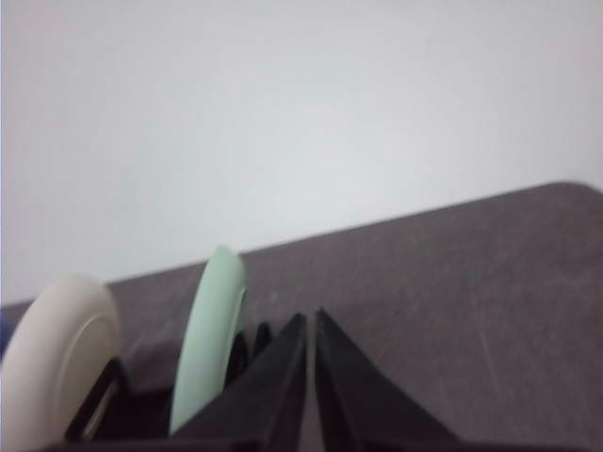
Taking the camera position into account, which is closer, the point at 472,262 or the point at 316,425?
the point at 316,425

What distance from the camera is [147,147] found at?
740mm

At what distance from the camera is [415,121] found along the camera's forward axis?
2.365 feet

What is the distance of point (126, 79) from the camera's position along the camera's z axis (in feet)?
2.28

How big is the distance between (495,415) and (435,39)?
21.46 inches

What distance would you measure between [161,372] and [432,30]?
2.070 feet

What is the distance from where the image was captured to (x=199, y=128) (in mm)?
726

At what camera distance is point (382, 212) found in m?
0.79

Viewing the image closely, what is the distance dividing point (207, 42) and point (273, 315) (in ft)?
1.43

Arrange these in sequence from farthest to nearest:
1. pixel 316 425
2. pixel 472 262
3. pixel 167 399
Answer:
pixel 472 262
pixel 167 399
pixel 316 425

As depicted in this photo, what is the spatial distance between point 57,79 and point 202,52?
24.2 cm

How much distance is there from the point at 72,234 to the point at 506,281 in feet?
2.46

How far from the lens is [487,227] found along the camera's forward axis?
675 mm

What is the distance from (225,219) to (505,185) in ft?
1.68

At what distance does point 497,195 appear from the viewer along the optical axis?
77.3 centimetres

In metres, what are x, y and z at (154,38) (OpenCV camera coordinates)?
(-0.242, -0.292, 0.670)

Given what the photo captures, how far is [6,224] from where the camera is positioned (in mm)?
800

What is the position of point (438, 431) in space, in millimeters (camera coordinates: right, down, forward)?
(21, 34, 70)

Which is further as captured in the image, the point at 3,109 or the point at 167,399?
the point at 3,109

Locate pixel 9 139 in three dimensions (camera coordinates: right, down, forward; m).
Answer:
(-0.515, -0.146, 0.734)

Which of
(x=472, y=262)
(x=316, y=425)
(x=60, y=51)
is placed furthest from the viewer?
(x=60, y=51)

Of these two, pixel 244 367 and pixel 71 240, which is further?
pixel 71 240

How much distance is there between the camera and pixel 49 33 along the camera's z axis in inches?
26.25
